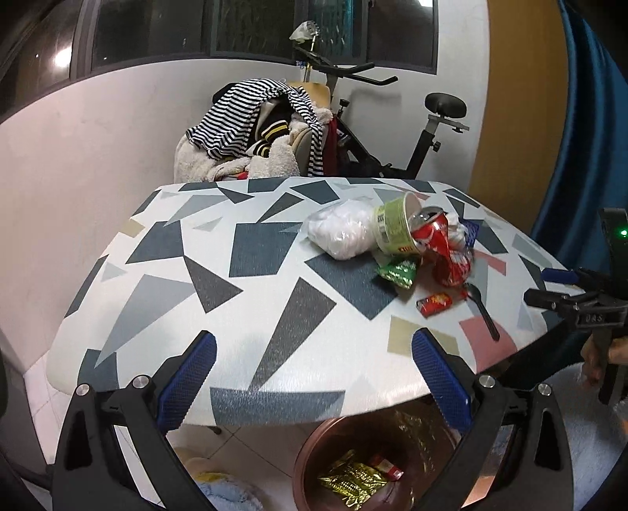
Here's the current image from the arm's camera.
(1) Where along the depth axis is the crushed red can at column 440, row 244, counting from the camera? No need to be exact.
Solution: 243 mm.
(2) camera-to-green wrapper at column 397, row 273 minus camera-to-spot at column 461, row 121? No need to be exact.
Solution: -675 mm.
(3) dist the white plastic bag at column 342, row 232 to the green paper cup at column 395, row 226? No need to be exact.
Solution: 68 mm.
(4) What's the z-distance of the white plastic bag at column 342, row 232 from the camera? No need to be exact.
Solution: 308 mm.
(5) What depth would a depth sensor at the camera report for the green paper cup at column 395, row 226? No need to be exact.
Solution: 284 mm.
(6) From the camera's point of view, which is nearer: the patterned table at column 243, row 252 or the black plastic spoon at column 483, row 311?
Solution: The black plastic spoon.
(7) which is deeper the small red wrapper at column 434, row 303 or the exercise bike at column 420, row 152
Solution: The exercise bike.
